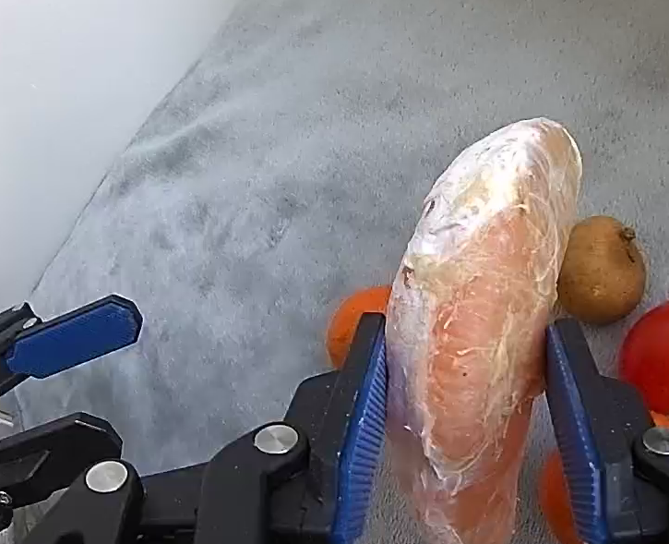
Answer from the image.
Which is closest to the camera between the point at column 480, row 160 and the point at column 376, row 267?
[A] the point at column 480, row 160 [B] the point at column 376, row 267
[A] the point at column 480, row 160
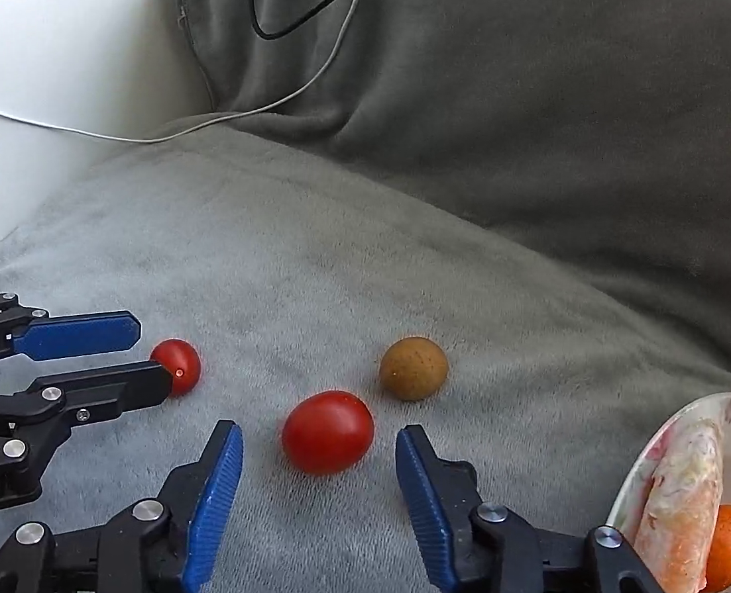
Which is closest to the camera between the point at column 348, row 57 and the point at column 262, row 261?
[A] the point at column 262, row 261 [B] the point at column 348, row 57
[A] the point at column 262, row 261
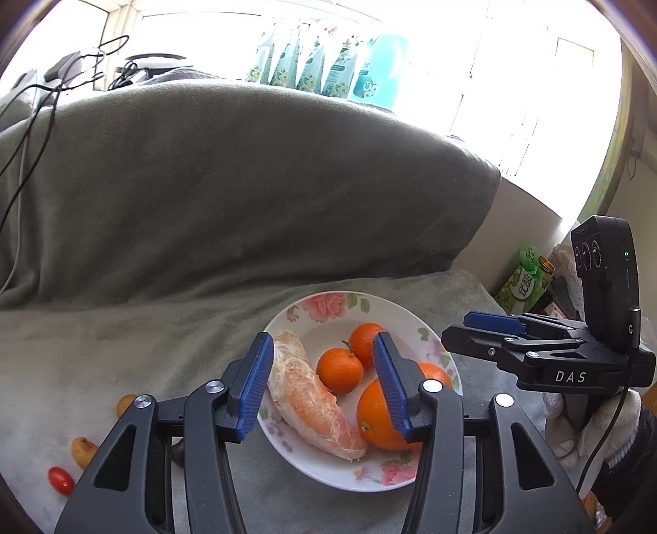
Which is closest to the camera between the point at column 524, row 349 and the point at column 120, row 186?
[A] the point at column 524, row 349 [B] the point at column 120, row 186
[A] the point at column 524, row 349
